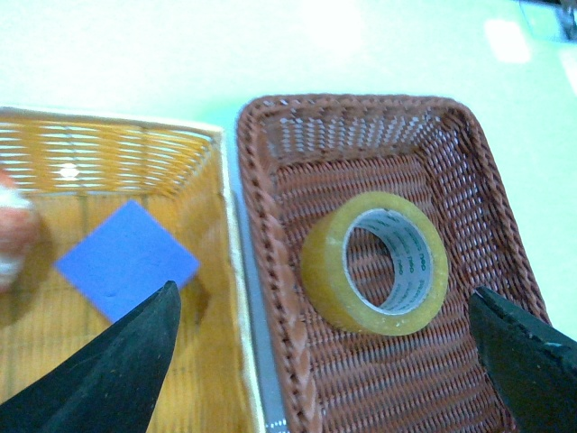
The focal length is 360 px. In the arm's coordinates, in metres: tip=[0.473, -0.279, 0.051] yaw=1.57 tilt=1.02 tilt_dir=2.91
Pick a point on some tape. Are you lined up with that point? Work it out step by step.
Tape: at (376, 262)
Spot straight below the gripper: (204, 354)
Gap right in the picture ≈ 0.147 m
Gap up in the picture ≈ 0.088 m
Picture right, in the arm's axes = (cos(yaw), sin(yaw)) = (cos(1.57), sin(1.57)) = (0.001, 1.000)
Picture up, in the arm's axes = (-sin(yaw), cos(yaw)) = (-1.000, 0.001)
Move = gap right * picture right + gap up * picture up = 0.147 * (0.001, 1.000) + 0.088 * (-1.000, 0.001) = (-0.088, 0.147) m
Goal = tip + move = (0.473, -0.279) + (-0.088, 0.147) = (0.385, -0.132) m
Length of the move = sqrt((-0.088)^2 + 0.147^2) = 0.171 m
Lined up (within 0.02 m)? 0.171 >= 0.02, so no
